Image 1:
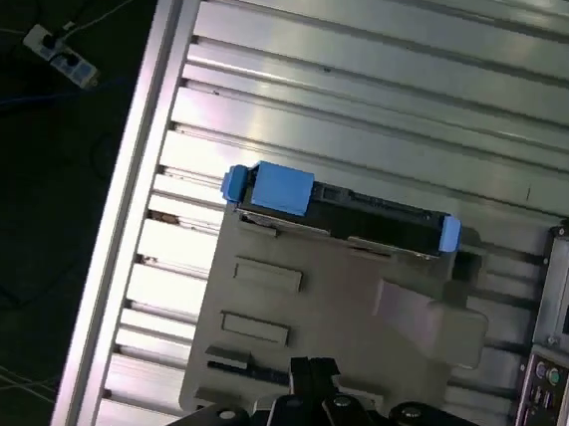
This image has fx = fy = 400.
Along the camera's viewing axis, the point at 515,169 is 35.0 centimeters out.
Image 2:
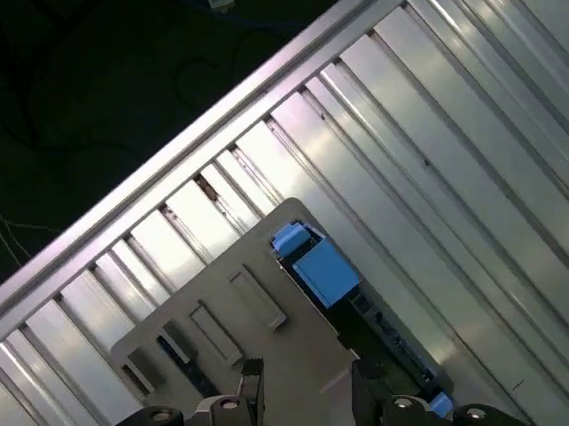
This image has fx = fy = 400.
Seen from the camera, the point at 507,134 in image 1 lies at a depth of 35.2 centimeters.
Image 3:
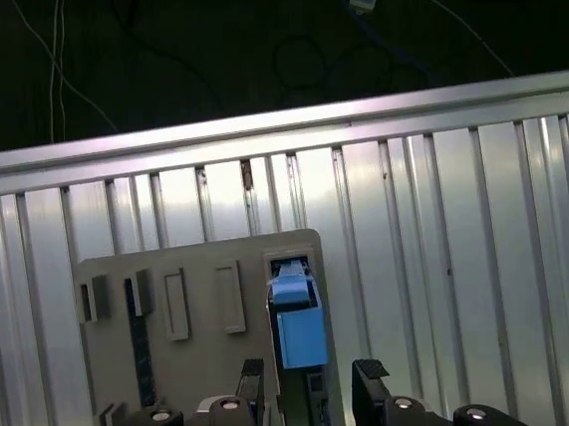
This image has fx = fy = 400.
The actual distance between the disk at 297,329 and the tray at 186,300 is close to 17.5 centimeters.
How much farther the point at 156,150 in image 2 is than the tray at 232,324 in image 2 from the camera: 86.4 centimeters.
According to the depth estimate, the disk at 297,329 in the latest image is 18.0 centimeters from the camera.
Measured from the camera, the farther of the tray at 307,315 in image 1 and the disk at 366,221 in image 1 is the tray.
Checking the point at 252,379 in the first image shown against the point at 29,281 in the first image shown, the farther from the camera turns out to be the point at 29,281 in the first image shown.
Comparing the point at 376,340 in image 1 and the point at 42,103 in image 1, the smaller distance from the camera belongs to the point at 376,340 in image 1.
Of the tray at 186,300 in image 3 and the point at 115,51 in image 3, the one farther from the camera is the point at 115,51 in image 3.
